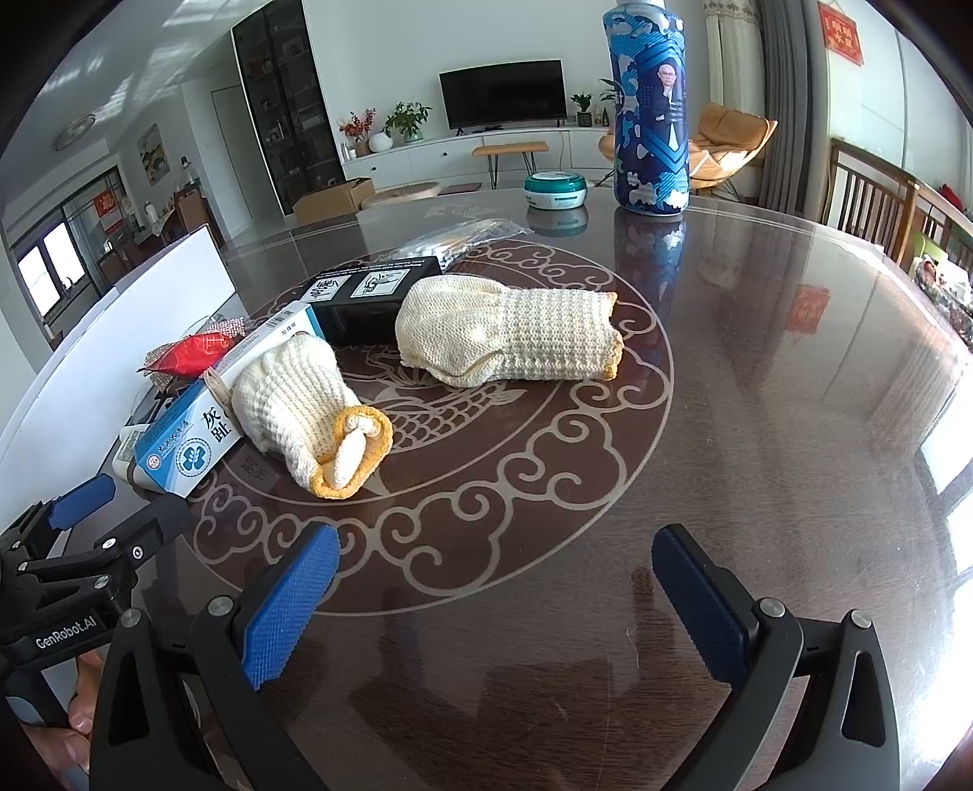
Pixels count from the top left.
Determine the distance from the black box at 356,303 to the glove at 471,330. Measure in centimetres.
8.3cm
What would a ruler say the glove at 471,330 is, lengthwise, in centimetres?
I'd guess 9.8cm.
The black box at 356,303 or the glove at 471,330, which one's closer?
The glove is nearer.
